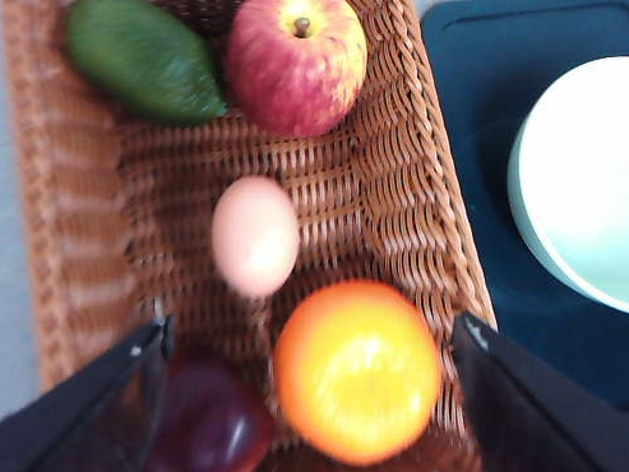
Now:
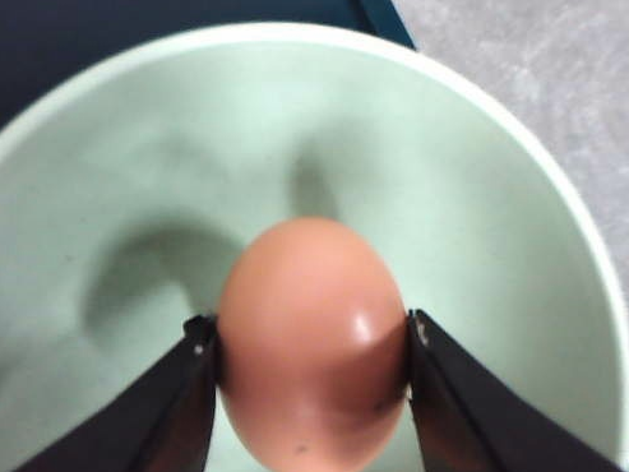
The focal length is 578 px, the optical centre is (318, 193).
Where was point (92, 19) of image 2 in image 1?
[546, 55]
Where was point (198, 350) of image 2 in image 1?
on the gripper
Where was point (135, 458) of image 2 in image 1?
on the gripper
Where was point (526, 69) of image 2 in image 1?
out of view
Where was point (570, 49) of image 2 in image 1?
out of view
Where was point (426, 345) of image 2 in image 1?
on the gripper
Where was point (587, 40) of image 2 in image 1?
out of view
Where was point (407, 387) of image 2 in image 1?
on the gripper
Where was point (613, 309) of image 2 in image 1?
out of view
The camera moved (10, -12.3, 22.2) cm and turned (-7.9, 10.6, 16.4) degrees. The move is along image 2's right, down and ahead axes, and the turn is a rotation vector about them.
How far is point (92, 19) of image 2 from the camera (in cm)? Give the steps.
Match in image 1: (546, 55)
Lens distortion: small
Corrected for the turn = (546, 55) rotated by (7.9, -10.6, -16.4) degrees = (380, -68)
Parallax in x = 380 - 92 = 288 px
Pixels from centre = 380 - 318 = 62 px
Depth = (focal length · move right - pixels from centre · move ahead) / parallax = (578 · 10 - 62 · 22.2) / 288 = (5780 - 1376.4) / 288 = 4403.6 / 288 = 15.3 cm
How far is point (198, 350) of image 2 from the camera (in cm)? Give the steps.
Match in image 1: it moves with the camera, so can't triangulate
Depth by eye ≈ 10.8 cm
